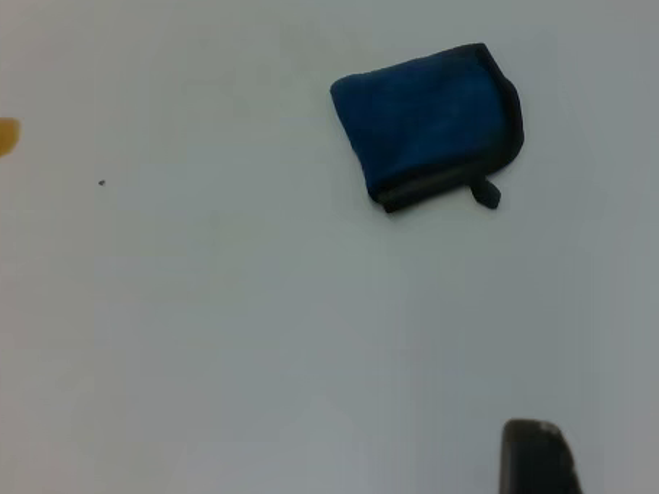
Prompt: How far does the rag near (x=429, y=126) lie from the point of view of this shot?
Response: 56.7 centimeters.

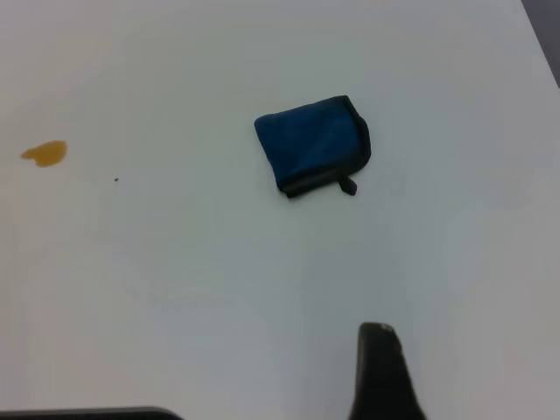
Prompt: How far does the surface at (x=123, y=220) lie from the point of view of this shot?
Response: 55.3 centimeters.

